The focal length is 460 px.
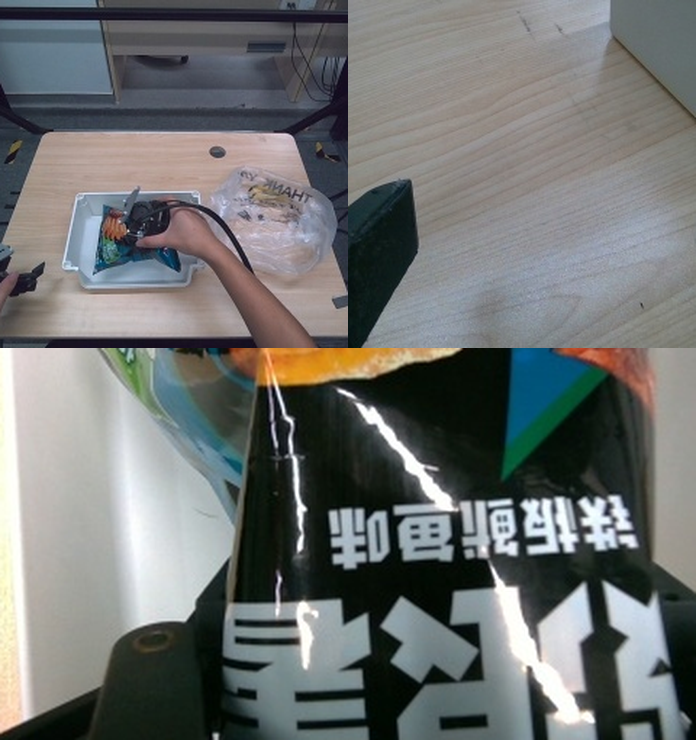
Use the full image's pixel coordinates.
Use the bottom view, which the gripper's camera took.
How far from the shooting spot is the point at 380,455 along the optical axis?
0.062 m

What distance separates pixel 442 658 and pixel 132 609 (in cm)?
12.4

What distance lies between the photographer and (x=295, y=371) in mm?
62

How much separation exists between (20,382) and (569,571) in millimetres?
152

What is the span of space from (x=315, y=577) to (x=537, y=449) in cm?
3.5

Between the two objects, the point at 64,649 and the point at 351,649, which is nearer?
the point at 351,649

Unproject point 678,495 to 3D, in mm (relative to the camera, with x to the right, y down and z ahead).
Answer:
(108, -16, 141)

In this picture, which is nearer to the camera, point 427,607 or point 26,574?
point 427,607

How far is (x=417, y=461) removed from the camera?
0.202 ft

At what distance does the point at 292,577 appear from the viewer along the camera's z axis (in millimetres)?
63

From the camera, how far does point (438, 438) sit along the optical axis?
61mm

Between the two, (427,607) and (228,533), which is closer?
(427,607)

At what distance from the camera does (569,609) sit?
5.9 centimetres

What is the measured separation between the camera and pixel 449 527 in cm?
6.0

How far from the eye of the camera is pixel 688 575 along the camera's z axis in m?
0.142

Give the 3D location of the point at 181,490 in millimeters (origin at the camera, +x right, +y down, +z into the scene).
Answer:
(-56, -18, 159)
